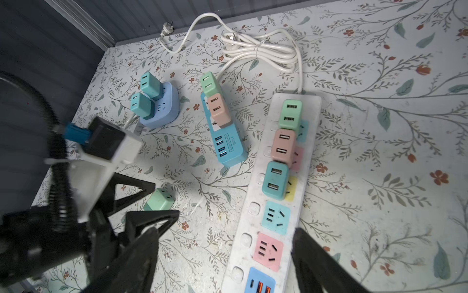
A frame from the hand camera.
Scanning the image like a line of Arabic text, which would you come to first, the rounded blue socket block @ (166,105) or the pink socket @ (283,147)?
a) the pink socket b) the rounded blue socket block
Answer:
a
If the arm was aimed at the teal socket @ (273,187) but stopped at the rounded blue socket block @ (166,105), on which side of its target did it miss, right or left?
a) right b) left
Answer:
b
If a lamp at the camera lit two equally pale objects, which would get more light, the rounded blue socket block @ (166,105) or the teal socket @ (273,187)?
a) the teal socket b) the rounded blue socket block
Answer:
a
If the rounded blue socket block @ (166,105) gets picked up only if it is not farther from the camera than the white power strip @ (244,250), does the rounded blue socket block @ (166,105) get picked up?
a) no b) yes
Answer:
a
